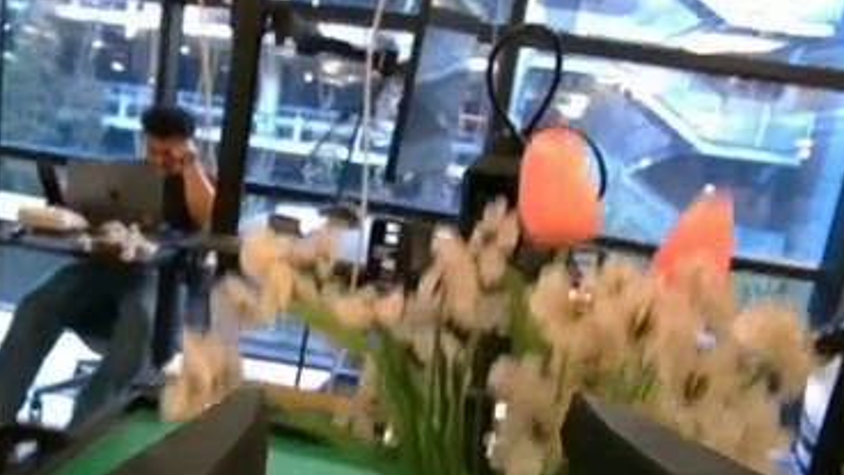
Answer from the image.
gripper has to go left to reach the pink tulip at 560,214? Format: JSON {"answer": false}
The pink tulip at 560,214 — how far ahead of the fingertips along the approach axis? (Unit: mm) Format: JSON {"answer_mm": 214}
